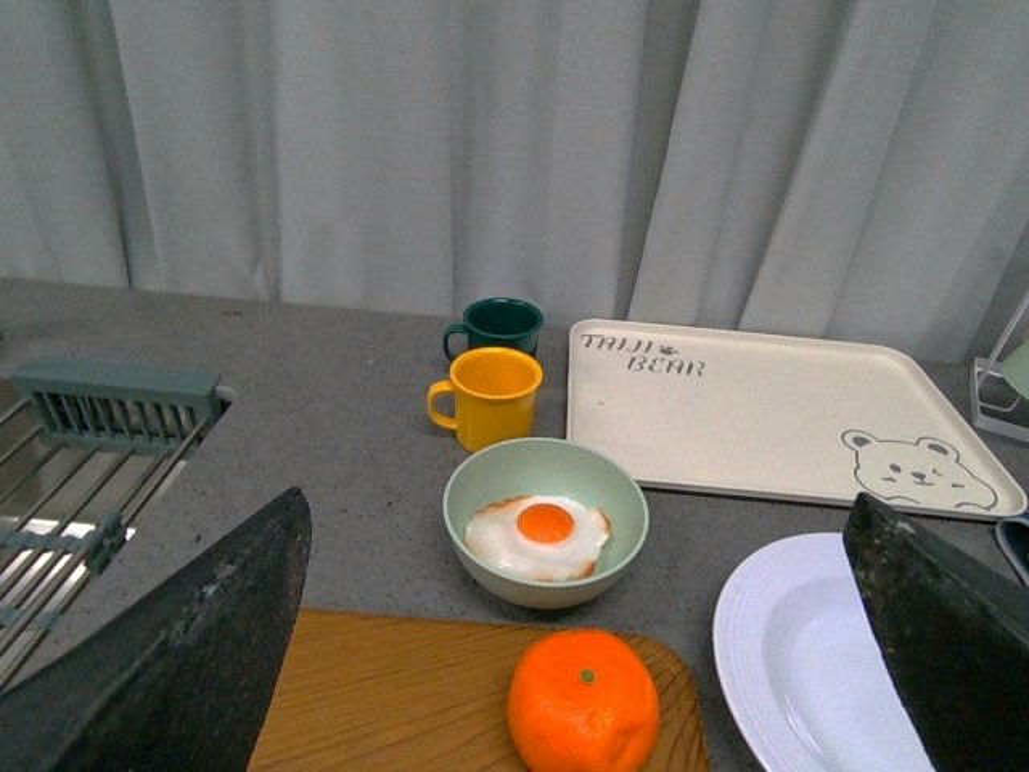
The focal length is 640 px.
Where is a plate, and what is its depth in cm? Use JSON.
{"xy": [812, 700], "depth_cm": 37.0}
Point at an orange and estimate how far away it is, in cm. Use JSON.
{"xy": [584, 706], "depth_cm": 29.6}
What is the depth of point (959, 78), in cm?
57.4
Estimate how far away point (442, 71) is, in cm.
61.2
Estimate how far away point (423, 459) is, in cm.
53.8
